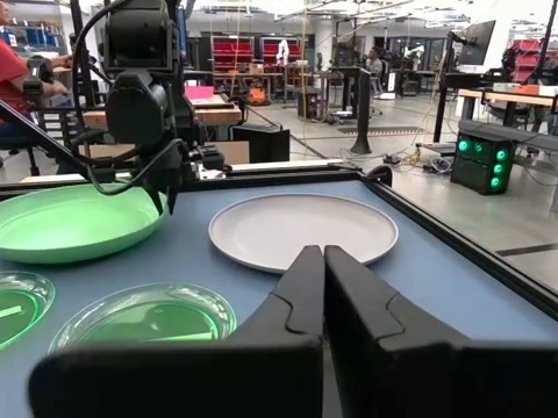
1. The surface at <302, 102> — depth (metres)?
Its depth is about 4.92 meters.
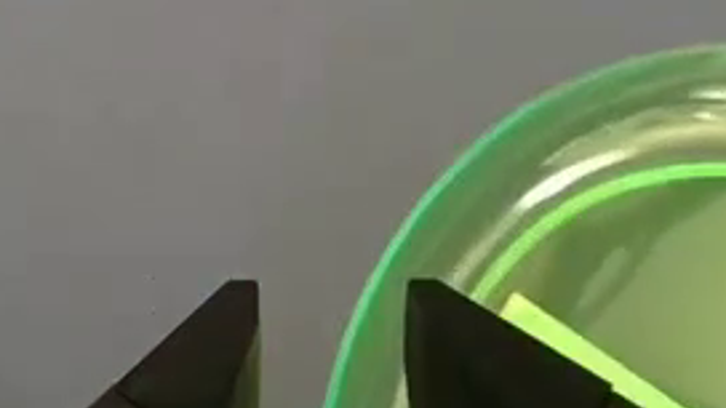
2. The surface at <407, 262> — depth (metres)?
Its depth is about 0.15 meters.
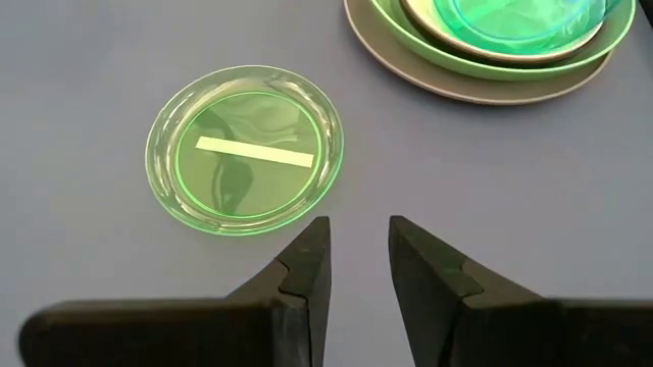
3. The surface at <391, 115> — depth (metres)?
Its depth is about 0.29 meters.
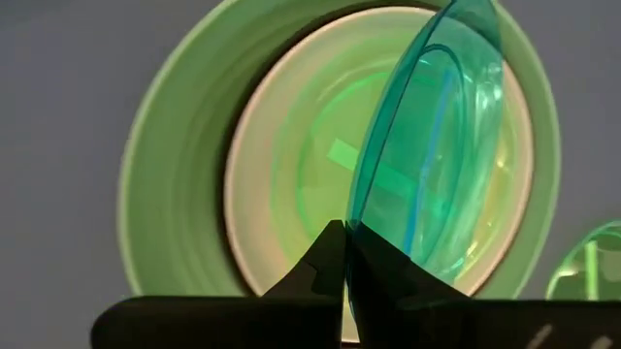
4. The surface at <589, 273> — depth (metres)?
Its depth is about 0.30 meters.
